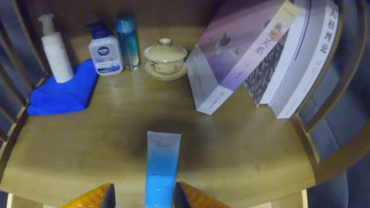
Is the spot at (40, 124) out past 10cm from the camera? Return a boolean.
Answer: True
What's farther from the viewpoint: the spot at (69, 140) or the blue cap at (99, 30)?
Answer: The blue cap at (99, 30).
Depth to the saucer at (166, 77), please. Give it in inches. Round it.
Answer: 13in.
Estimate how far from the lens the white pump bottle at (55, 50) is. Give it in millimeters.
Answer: 264mm.
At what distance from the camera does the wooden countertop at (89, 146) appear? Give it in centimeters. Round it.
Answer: 22cm.
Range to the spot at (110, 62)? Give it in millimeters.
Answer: 321mm.
